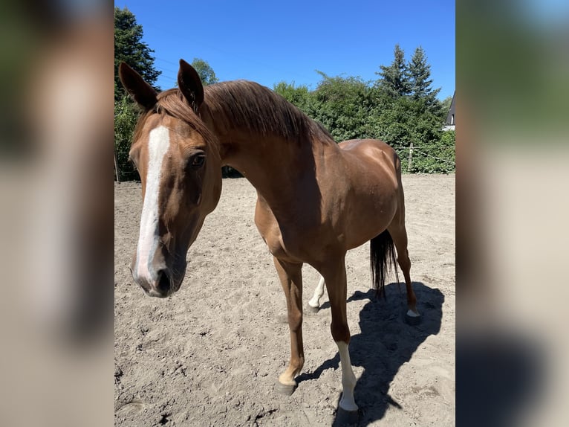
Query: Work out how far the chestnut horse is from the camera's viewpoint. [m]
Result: 1.81 m
